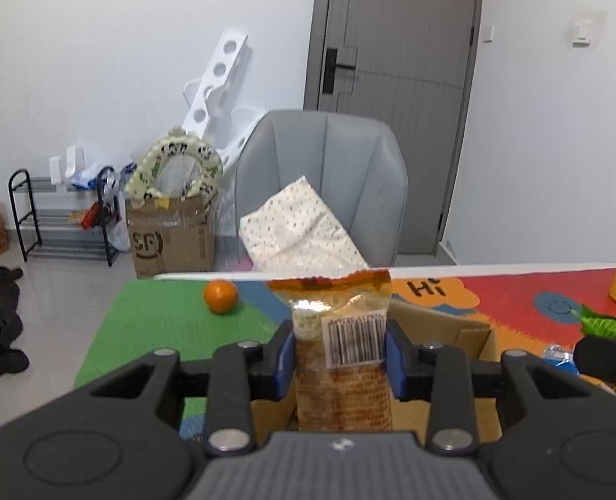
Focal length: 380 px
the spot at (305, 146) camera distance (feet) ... 3.5
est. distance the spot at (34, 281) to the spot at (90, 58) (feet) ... 4.0
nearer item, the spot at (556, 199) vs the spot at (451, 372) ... spot at (451, 372)
